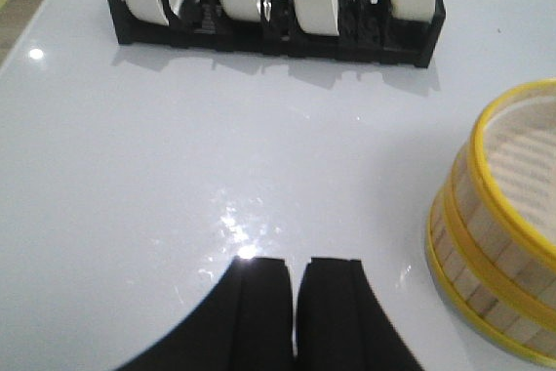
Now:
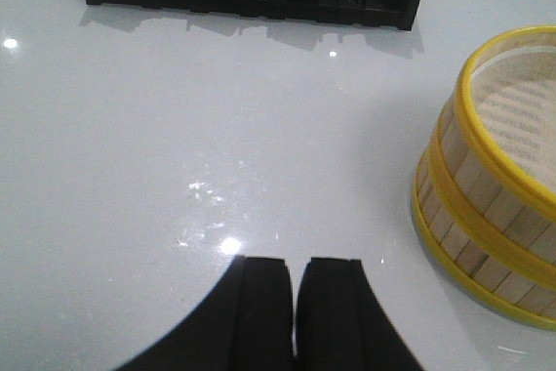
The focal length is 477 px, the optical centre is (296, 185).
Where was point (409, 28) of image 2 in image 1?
[426, 66]
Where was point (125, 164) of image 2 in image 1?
[155, 201]
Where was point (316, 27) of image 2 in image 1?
[336, 65]
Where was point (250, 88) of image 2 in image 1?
[272, 126]
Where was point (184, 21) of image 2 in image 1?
[210, 61]
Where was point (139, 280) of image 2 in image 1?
[169, 315]
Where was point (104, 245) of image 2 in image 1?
[136, 280]
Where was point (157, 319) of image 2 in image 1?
hidden
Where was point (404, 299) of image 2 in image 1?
[417, 338]
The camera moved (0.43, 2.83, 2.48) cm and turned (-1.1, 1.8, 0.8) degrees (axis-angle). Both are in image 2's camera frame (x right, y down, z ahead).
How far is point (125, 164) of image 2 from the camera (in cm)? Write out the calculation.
In image 1: (155, 201)
Lens distortion: small
Without the rotation = (155, 201) rotated by (1.1, -1.8, -0.8) degrees = (139, 194)
Shift in y = 194 − 164 = 30 px
Pixels from centre = 194 − 185 = 9 px
Depth = (focal length × move down − pixels from centre × move ahead) / shift = (477 × 2.83 − 9 × 2.48) / 30 = (1349.91 − 22.32) / 30 = 1327.59 / 30 = 44.3 cm
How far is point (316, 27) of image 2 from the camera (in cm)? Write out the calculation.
In image 1: (336, 65)
Lens distortion: small
Without the rotation = (336, 65) rotated by (1.1, -1.8, -0.8) degrees = (319, 55)
Shift in y = 55 − 27 = 28 px
Pixels from centre = 55 − 185 = -130 px
Depth = (focal length × move down − pixels from centre × move ahead) / shift = (477 × 2.83 − (-130) × 2.48) / 28 = (1349.91 − (-322.4)) / 28 = 1672.31 / 28 = 59.7 cm
